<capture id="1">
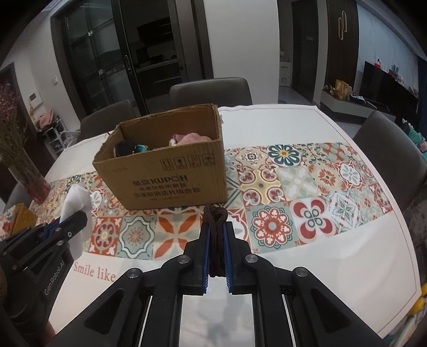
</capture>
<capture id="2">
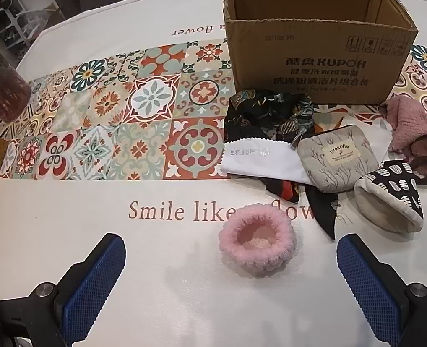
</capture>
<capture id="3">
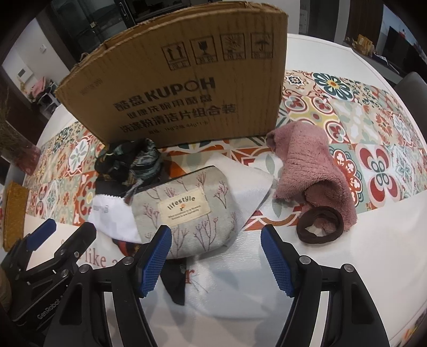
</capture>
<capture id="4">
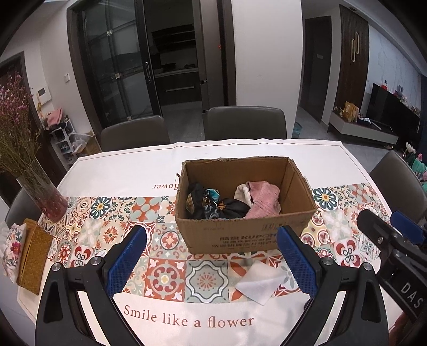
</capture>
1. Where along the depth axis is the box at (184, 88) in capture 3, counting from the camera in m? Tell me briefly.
0.126 metres or so.
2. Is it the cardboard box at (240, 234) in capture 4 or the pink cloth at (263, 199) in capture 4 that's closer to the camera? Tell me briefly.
The cardboard box, by the look of it.
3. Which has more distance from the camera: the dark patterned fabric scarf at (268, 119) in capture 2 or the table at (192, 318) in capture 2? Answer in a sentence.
My answer is the dark patterned fabric scarf.
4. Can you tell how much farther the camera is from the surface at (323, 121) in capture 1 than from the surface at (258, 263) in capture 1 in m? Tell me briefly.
0.464 metres.
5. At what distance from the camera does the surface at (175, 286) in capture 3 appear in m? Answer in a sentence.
I'd say 0.148 metres.
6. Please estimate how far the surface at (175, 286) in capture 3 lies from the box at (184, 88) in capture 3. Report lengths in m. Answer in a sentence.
They're about 0.195 metres apart.
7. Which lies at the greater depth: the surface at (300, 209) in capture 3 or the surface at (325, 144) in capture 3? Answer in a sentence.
The surface at (300, 209) in capture 3 is the more distant one.
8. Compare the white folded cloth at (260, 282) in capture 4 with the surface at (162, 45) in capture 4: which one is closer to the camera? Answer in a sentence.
It looks like the white folded cloth at (260, 282) in capture 4 is nearer.
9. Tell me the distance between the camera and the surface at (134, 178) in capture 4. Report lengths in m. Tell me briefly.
Close to 0.554 metres.
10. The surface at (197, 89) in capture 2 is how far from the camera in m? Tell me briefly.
About 0.409 metres from the camera.
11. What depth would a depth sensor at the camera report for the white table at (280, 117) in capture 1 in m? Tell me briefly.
Roughly 0.560 metres.
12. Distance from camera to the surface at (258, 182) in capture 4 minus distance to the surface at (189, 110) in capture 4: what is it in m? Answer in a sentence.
I'd say -2.508 metres.
